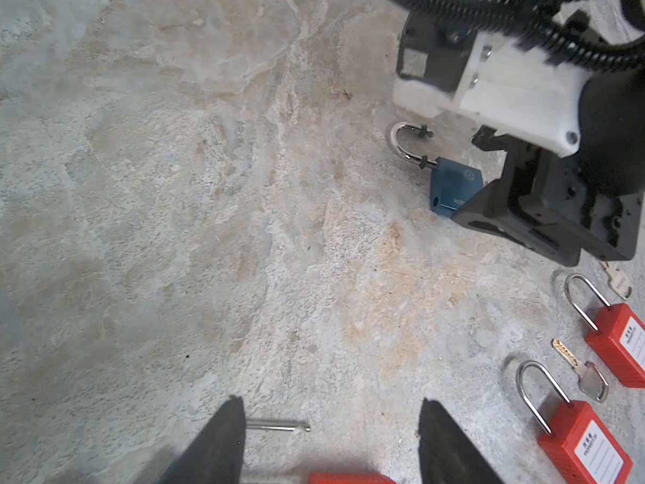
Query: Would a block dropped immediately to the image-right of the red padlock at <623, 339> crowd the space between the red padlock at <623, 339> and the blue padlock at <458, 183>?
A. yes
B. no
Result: B.
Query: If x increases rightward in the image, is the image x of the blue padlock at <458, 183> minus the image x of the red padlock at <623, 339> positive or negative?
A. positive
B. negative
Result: B.
